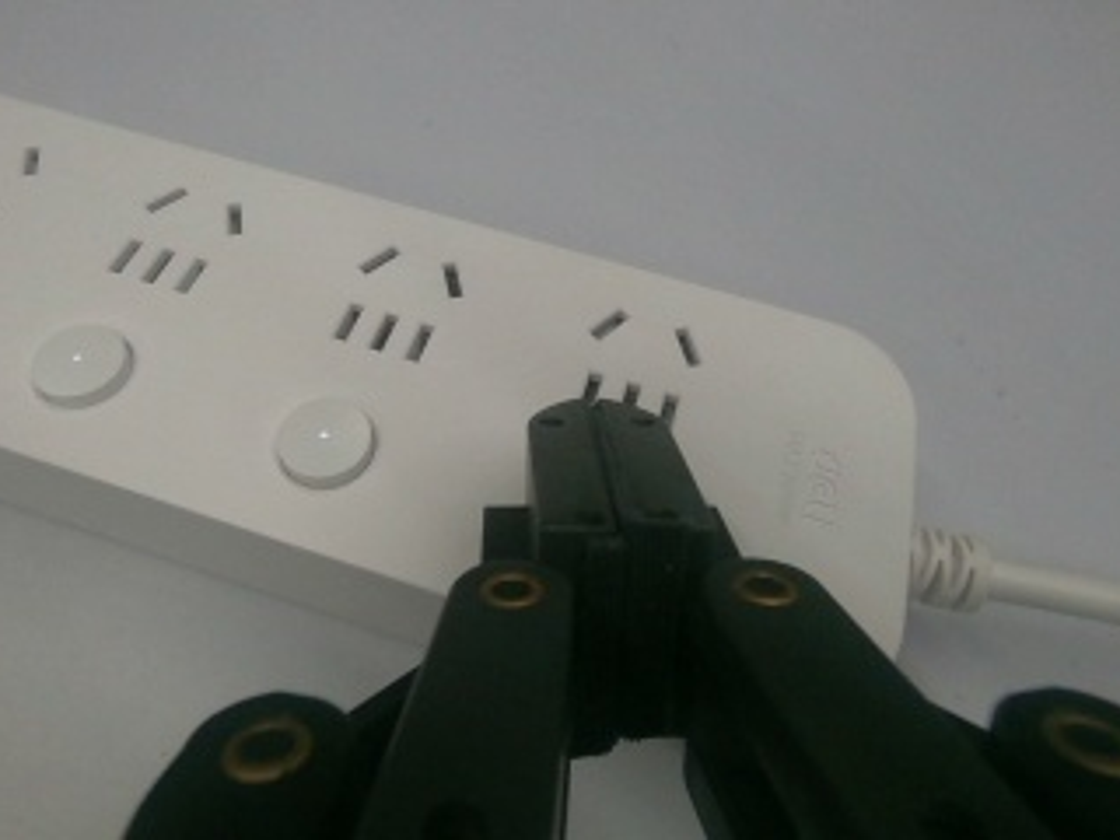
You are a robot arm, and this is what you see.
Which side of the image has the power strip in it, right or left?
left
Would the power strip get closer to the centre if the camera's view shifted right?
no
